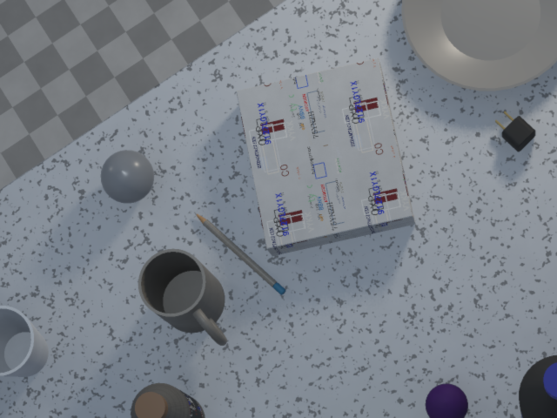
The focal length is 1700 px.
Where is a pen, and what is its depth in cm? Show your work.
Pixel: (242, 255)
Opposite edges: (194, 212), (284, 293)
Span in the image = sqrt((284 - 194)^2 + (293 - 212)^2) = 121 px
Actual span: about 13.2 cm
Distance from the camera = focal length * actual span / span in the image = 1700 * 13.2 / 121 = 185.5 cm
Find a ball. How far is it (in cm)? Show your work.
Pixel: (446, 402)
Opposite edges: (426, 400), (467, 400)
Span in the image = 467 - 426 = 41 px
Actual span: about 4.1 cm
Distance from the camera = focal length * actual span / span in the image = 1700 * 4.1 / 41 = 170.0 cm
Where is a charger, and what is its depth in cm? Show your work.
Pixel: (517, 132)
Opposite edges: (504, 139), (523, 120)
Span in the image = sqrt((523 - 504)^2 + (139 - 120)^2) = 27 px
Actual span: about 2.8 cm
Distance from the camera = focal length * actual span / span in the image = 1700 * 2.8 / 27 = 176.3 cm
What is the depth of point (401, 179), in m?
1.740
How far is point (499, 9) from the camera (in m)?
1.801
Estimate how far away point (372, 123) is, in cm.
175.9
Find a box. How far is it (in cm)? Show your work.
Pixel: (325, 158)
Opposite edges: (306, 75), (341, 239)
Span in the image = sqrt((341 - 306)^2 + (239 - 75)^2) = 168 px
Actual span: about 17.8 cm
Distance from the camera = focal length * actual span / span in the image = 1700 * 17.8 / 168 = 180.1 cm
